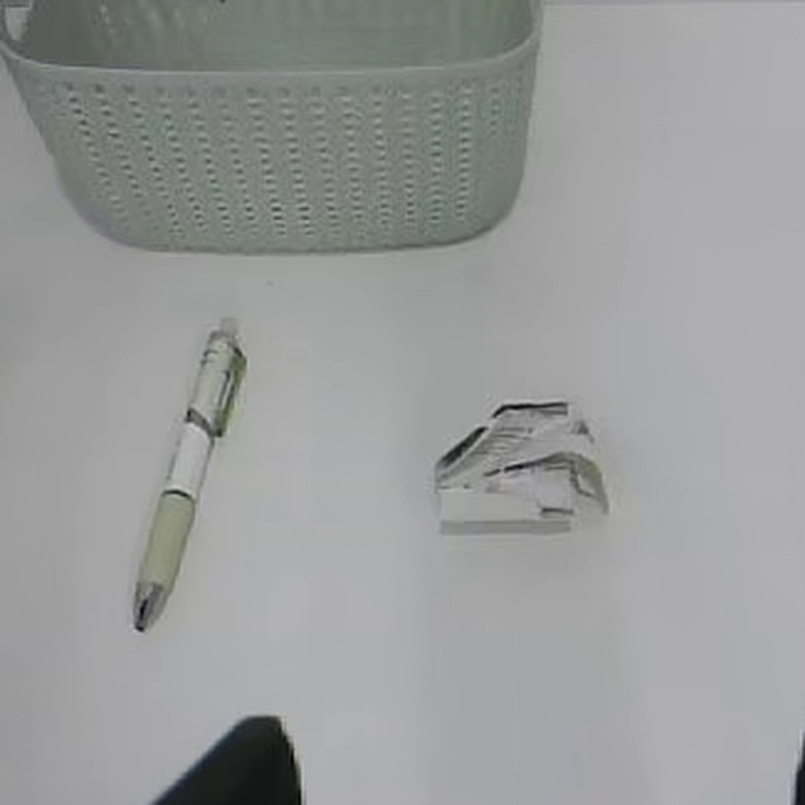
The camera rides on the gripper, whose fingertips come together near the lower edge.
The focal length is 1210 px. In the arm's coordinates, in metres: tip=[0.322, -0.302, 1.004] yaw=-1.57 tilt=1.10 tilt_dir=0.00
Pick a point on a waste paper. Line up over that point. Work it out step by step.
Waste paper: at (522, 467)
Where the gripper would land: below the picture
Gap right in the picture ≈ -0.007 m
Gap up in the picture ≈ 0.237 m
Picture right, in the arm's axes = (cos(yaw), sin(yaw)) = (cos(-1.57), sin(-1.57)) = (0.001, -1.000)
Picture up, in the arm's axes = (-sin(yaw), cos(yaw)) = (1.000, 0.001)
Move = gap right × picture right + gap up × picture up = -0.007 × (0.001, -1.000) + 0.237 × (1.000, 0.001) = (0.237, 0.007) m
Target = tip + move = (0.322, -0.302) + (0.237, 0.007) = (0.559, -0.295) m
Distance to move = √(0.237² + 0.007²) = 0.237 m
Lined up already (within 0.02 m)? 0.237 ≥ 0.02, so no
